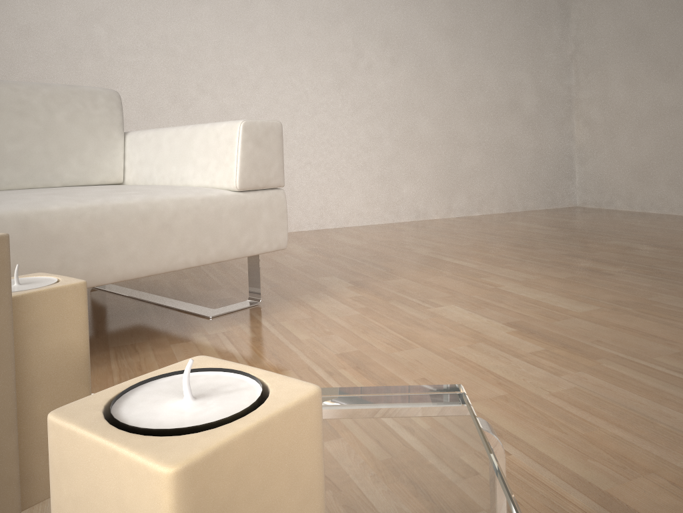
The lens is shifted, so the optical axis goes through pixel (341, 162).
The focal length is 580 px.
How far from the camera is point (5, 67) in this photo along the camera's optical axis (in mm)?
3006

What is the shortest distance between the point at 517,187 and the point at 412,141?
959 mm

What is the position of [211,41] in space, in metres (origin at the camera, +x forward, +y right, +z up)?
(3.43, -0.76, 0.71)

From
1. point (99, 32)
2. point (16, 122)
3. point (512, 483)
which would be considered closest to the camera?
point (512, 483)

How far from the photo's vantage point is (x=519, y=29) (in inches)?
171

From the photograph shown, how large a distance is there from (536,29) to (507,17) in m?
0.28

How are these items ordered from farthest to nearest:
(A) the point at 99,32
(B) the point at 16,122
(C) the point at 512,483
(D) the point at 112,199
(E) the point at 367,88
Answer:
(E) the point at 367,88 > (A) the point at 99,32 > (B) the point at 16,122 > (D) the point at 112,199 > (C) the point at 512,483

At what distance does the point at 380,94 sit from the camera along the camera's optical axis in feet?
12.7

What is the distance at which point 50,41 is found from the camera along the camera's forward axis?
309 cm

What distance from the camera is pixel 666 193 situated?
386cm

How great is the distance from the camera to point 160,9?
332cm

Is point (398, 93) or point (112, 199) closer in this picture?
point (112, 199)

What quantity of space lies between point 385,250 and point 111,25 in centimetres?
193

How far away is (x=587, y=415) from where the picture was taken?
102 cm

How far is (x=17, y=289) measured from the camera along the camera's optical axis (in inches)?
15.1

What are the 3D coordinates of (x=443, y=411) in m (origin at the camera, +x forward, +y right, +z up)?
(0.49, 0.09, -0.21)

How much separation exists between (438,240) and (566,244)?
0.63 meters

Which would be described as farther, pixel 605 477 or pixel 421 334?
pixel 421 334

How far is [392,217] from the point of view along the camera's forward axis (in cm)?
391

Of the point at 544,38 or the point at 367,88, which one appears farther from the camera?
the point at 544,38

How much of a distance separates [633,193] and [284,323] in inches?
130

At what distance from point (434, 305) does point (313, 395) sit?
164cm

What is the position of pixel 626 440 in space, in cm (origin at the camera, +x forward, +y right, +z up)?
(92, 45, -44)
